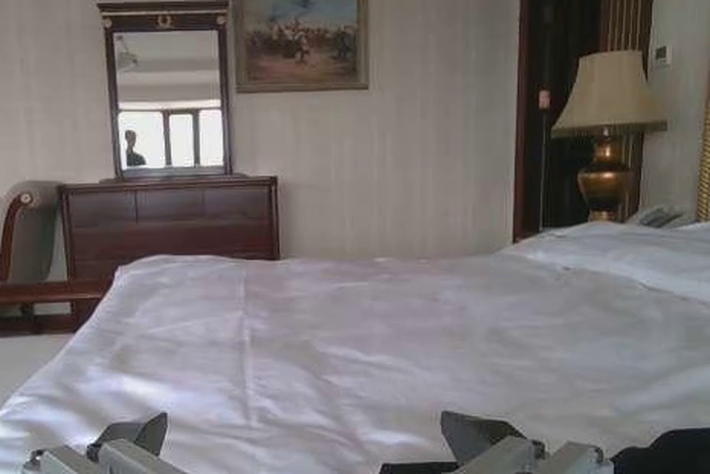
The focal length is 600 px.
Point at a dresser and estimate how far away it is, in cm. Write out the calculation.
Pixel: (119, 224)
Edges: (65, 234), (277, 212)
Span in pixels = √((277 - 65)² + (234 - 212)²) = 213 px
True span ≈ 113.9 cm
Distance = focal length × true span / span in pixels = 600 × 113.9 / 213 = 320.8 cm
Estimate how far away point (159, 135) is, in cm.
358.6
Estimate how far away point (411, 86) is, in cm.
370.4
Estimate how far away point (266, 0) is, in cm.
353.3
